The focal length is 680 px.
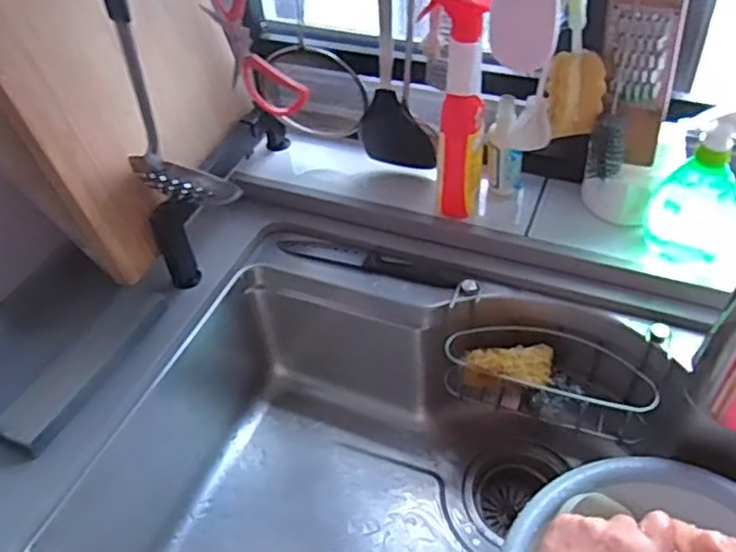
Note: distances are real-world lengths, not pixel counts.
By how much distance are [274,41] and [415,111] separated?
18.7cm

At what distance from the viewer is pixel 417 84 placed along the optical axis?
0.761 meters

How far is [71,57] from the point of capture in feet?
2.094

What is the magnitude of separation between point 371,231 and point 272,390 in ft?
0.853

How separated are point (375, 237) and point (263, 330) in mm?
191

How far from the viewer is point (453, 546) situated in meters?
0.784

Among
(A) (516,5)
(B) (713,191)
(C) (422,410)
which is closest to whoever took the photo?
(A) (516,5)

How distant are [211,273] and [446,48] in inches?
14.77

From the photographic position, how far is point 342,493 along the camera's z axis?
0.858 m

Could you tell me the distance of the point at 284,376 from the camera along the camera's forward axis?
0.935 metres

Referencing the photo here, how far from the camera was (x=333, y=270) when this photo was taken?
81.6 centimetres

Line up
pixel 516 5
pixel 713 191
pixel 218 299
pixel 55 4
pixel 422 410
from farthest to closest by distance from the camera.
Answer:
pixel 422 410, pixel 218 299, pixel 713 191, pixel 55 4, pixel 516 5

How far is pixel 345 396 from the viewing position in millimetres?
927

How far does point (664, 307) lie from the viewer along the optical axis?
0.713 m

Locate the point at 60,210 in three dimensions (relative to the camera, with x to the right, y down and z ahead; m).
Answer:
(-0.306, -0.066, 0.697)

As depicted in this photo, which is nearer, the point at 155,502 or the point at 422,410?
the point at 155,502

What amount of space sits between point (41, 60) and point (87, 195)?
128 millimetres

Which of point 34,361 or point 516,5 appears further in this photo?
point 34,361

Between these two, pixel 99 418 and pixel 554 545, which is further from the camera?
pixel 99 418

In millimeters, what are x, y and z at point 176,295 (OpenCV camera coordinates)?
(-216, 21, 788)

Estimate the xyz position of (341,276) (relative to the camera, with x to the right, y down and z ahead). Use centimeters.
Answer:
(-3.1, -0.1, 81.1)

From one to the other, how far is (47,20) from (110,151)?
0.127 m

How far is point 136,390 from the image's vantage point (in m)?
0.749
